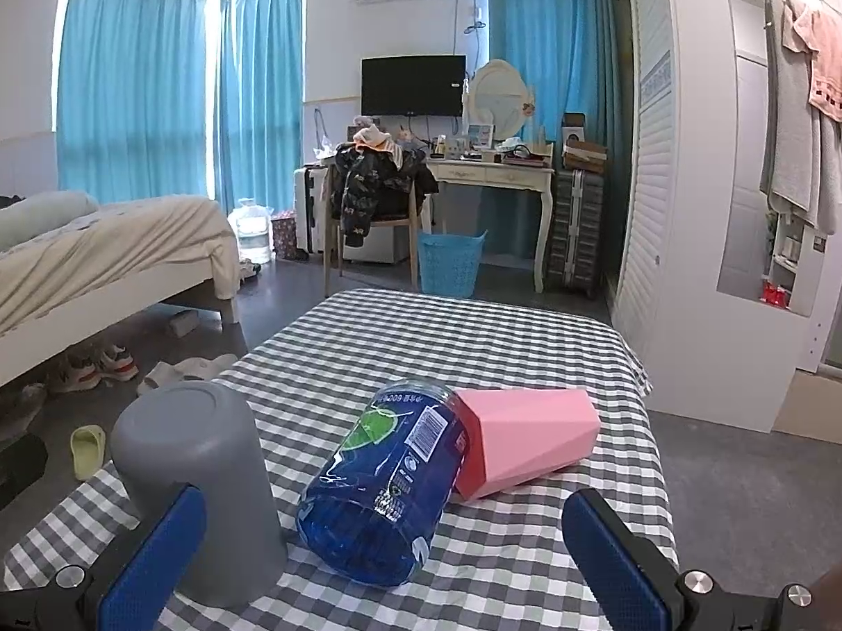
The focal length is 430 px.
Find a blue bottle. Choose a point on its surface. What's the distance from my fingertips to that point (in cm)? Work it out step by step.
Where the fingertips would meet: pixel (390, 481), depth ≈ 12.9 cm
Blue bottle: pixel (369, 512), depth ≈ 17.7 cm
Forward = object depth - fingertip depth = 17.7 - 12.9 = 4.8 cm
Right of the fingertips ≈ -0.9 cm
Down from the fingertips ≈ 2.8 cm
Straight-line distance = sqrt(forward^2 + right^2 + down^2) = sqrt(4.8^2 + (-0.9)^2 + 2.8^2) = 5.6 cm
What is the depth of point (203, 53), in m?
2.789
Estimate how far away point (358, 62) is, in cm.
253.7
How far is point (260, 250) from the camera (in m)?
2.897
